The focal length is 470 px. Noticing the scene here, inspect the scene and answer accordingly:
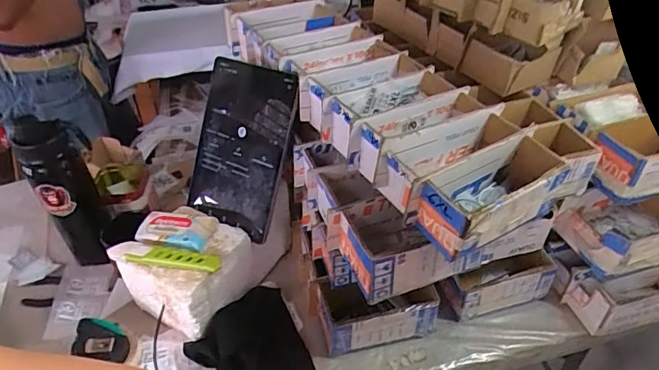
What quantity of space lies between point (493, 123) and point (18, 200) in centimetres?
84.8

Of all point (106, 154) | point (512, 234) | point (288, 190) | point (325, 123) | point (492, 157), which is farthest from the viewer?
point (106, 154)

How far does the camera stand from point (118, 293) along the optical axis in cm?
72.8

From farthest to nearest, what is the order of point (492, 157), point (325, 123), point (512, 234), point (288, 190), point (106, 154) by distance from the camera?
point (106, 154), point (288, 190), point (512, 234), point (325, 123), point (492, 157)

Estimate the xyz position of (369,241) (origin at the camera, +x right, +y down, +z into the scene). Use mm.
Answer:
(53, 74, 621)

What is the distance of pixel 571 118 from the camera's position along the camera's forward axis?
698 mm

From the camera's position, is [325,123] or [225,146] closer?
[325,123]

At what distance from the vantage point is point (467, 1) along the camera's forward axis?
70.6cm

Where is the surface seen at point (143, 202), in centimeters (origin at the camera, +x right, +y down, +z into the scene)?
(-32.9, 3.1, 83.0)

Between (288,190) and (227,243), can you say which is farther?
(288,190)

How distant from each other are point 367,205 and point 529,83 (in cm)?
38.3

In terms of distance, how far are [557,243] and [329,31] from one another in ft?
1.610

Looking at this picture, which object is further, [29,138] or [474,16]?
[474,16]

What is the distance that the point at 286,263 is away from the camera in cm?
79.4

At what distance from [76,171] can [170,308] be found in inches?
10.69

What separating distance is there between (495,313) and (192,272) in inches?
17.57

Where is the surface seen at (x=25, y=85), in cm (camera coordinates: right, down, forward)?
(-70.3, -22.9, 108.6)

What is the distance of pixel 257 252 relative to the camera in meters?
0.705

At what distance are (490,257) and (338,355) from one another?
0.262 meters

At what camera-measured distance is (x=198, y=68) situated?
133.6 cm

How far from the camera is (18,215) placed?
871 mm

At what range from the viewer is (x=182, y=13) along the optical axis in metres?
1.470

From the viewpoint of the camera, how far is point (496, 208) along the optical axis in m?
0.453
